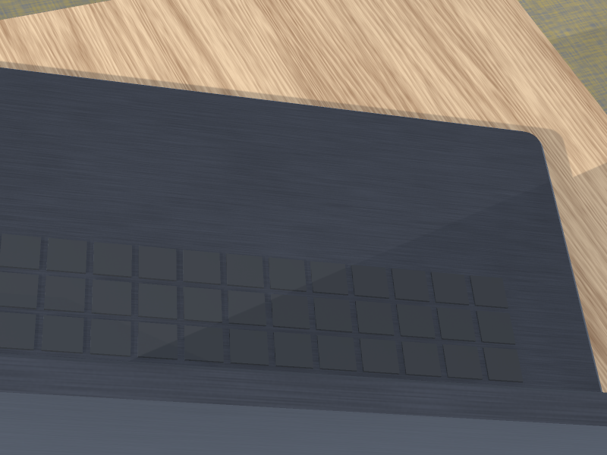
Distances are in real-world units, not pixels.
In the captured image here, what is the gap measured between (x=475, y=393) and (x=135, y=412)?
7.4cm

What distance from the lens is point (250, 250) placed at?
20.80 inches

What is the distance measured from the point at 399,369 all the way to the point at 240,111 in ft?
0.49

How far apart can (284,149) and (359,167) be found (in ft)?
0.12

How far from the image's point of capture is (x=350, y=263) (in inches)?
21.21

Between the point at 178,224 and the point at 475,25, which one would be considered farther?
the point at 475,25

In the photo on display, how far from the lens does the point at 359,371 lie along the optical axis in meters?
0.51

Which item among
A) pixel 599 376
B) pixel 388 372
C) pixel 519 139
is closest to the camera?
pixel 388 372

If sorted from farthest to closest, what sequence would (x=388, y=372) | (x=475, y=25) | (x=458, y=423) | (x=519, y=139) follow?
1. (x=475, y=25)
2. (x=519, y=139)
3. (x=388, y=372)
4. (x=458, y=423)

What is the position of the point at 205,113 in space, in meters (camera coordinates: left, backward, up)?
(0.046, -0.569, 0.054)

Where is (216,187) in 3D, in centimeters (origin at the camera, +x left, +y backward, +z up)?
(3.9, -54.4, 1.8)

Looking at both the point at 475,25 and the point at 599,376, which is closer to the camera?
the point at 599,376

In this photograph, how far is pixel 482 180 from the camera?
59.0cm

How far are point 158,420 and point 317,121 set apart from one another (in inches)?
13.35

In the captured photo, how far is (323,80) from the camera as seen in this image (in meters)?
0.62

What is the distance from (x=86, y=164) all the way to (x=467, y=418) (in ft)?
1.01

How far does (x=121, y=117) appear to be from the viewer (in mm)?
554

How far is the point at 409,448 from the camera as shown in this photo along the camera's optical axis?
0.29 metres

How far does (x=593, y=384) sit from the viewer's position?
1.753 feet

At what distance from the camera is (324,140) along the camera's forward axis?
0.58 meters

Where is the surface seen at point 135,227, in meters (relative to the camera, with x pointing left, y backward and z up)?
(0.073, -0.520, 0.000)

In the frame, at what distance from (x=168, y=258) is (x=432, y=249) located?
12.5cm
